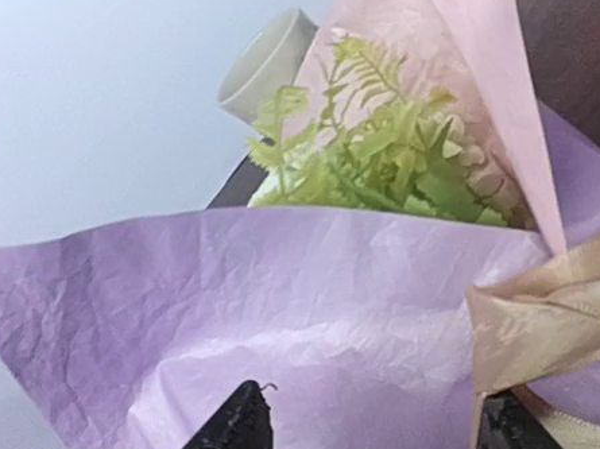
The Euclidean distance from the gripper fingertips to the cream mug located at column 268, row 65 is 22 centimeters.
